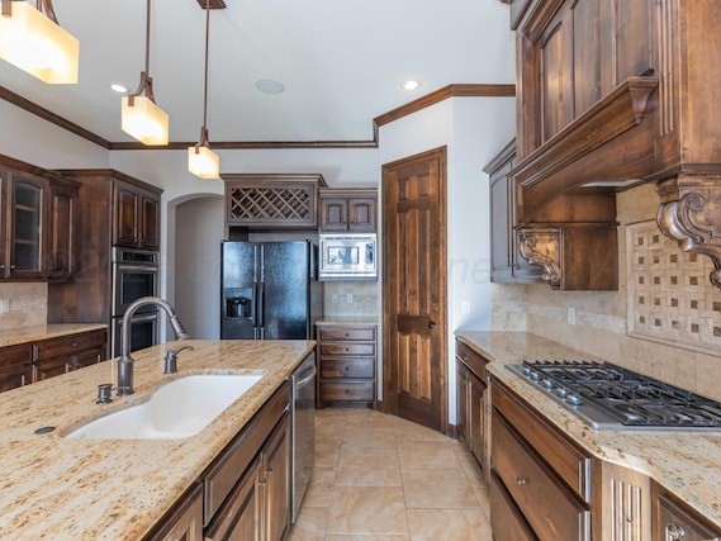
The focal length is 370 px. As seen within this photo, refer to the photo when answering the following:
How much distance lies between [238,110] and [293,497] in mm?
3461

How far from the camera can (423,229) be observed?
3432mm

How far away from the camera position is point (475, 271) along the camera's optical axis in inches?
127

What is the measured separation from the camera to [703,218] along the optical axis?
916 mm

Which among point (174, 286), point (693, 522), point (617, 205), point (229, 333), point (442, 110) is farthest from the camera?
point (174, 286)

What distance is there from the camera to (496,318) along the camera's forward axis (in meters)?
3.17

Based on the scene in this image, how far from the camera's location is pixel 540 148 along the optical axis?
58.1 inches

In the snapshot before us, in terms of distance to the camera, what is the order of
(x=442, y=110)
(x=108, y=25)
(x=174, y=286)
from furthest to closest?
1. (x=174, y=286)
2. (x=442, y=110)
3. (x=108, y=25)

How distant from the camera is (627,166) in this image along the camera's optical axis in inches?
42.1

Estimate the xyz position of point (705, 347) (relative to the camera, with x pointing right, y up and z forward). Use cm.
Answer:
(128, -29, 138)

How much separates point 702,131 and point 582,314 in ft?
5.25

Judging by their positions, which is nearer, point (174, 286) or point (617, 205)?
point (617, 205)

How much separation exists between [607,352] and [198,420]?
2123 millimetres

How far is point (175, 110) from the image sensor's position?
3.81 metres

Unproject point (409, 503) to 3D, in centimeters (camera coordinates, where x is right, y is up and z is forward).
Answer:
(30, -141, 226)

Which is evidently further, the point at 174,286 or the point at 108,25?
the point at 174,286

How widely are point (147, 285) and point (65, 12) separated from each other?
8.86 feet

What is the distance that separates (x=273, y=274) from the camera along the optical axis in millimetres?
3934

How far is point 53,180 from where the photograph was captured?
11.5 feet

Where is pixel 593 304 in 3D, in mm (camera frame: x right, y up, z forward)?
(1353, -198, 2152)

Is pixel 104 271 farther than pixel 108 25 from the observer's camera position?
Yes

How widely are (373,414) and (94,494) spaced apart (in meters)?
3.25

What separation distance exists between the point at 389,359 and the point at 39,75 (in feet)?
10.6
